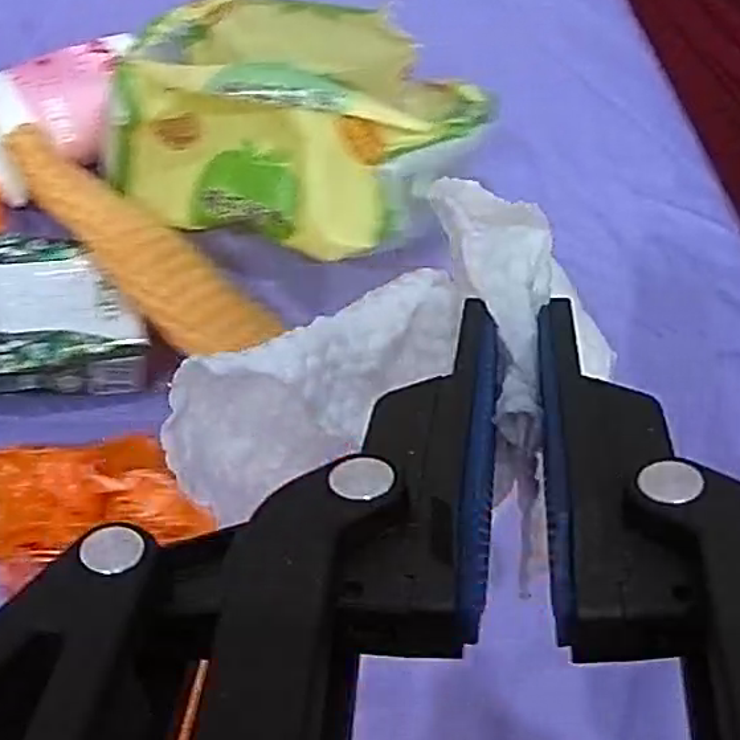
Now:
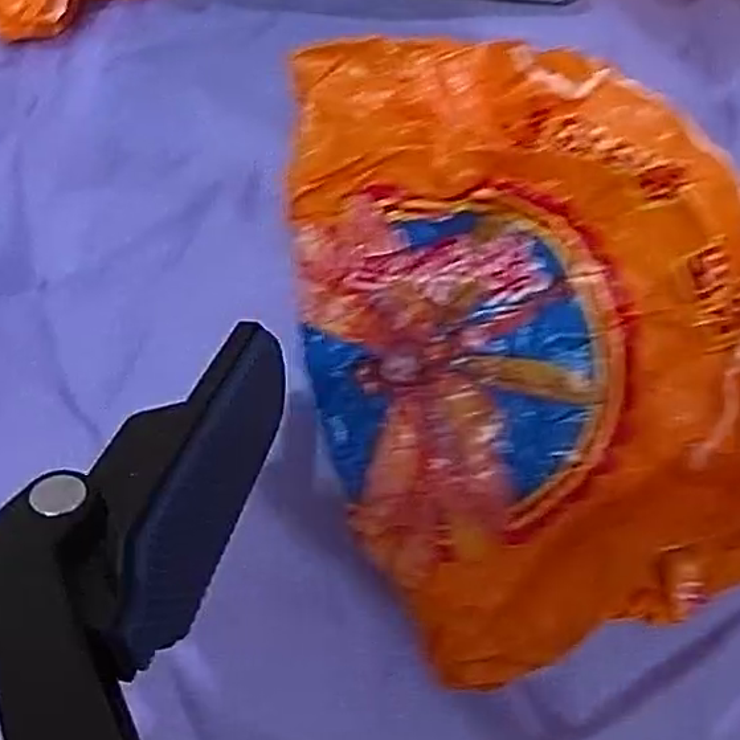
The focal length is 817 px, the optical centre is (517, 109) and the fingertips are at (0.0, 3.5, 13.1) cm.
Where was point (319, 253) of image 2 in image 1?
[7, 580]
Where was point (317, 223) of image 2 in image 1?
[3, 562]
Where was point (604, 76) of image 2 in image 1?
[141, 473]
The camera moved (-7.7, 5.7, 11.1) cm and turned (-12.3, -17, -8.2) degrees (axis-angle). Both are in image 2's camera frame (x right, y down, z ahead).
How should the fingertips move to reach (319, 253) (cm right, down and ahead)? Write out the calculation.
Same point in image 1: (7, 580)
Lens distortion: too large to triangulate
Estimated depth ~ 15.3 cm
Right of the camera = (x - centre x) * depth / focal length = (319 - 517) * 15.3 / 817 = -3.7 cm
Down from the camera = (y - centre y) * depth / focal length = (253 - 109) * 15.3 / 817 = 2.7 cm
From the fingertips = (right, down, depth) - fingertips = (-3.7, 2.7, 15.3) - (0.0, 3.5, 13.1) = (-3.7, -0.8, 2.2) cm
Would closing now pinch that exact spot? no
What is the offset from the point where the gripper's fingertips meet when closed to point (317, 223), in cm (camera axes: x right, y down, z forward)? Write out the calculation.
Same point in image 1: (3, 562)
Lens distortion: too large to triangulate
Estimated depth ~ 15.6 cm
Right of the camera = (x - centre x) * depth / focal length = (317 - 517) * 15.6 / 817 = -3.8 cm
Down from the camera = (y - centre y) * depth / focal length = (223 - 109) * 15.6 / 817 = 2.2 cm
From the fingertips = (right, down, depth) - fingertips = (-3.8, 2.2, 15.6) - (0.0, 3.5, 13.1) = (-3.8, -1.3, 2.5) cm
Would closing now pinch that exact spot? no
